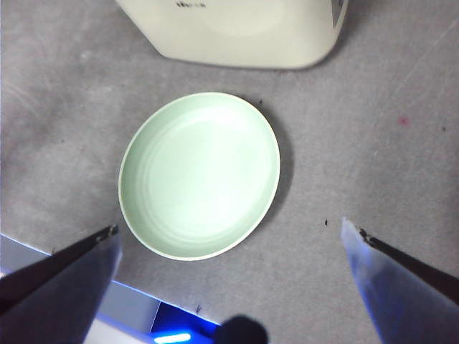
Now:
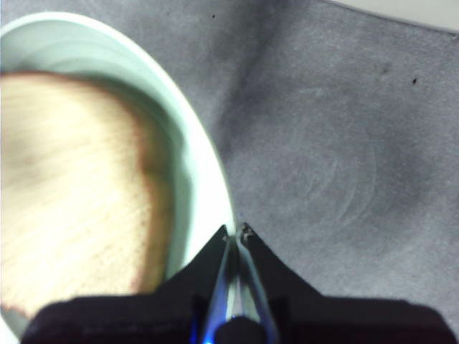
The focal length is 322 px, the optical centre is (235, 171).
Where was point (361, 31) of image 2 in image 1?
[223, 78]
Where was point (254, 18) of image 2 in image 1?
[151, 81]
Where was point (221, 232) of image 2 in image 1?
on the gripper
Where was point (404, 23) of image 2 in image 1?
[247, 69]
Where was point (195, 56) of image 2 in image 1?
[110, 113]
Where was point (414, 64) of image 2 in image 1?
[257, 92]
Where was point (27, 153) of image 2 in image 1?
out of view
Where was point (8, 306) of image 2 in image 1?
out of view
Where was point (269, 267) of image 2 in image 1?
on the gripper
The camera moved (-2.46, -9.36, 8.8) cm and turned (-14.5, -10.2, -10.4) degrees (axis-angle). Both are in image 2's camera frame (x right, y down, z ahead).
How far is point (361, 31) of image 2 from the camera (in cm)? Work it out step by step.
Same point in image 1: (223, 78)
Lens distortion: small
Without the rotation = (223, 78) rotated by (14.5, 10.2, 10.4) degrees = (310, -17)
Parallax in x = 310 - 361 = -51 px
Pixels from centre = 310 - 235 = 75 px
Depth = (focal length * move right - pixels from centre * move ahead) / parallax = (322 * (-2.46) - 75 * 8.8) / (-51) = (-792.12 - 660) / (-51) = -1452.12 / (-51) = 28.5 cm
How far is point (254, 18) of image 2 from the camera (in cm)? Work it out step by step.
Same point in image 1: (151, 81)
Lens distortion: small
Without the rotation = (151, 81) rotated by (14.5, 10.2, 10.4) degrees = (231, -22)
Parallax in y = -22 - 18 = -40 px
Pixels from centre = -22 - 171 = -193 px
Depth = (focal length * move down - pixels from centre * move ahead) / parallax = (322 * (-9.36) - (-193) * 8.8) / (-40) = (-3013.92 - (-1698.4)) / (-40) = -1315.52 / (-40) = 32.9 cm
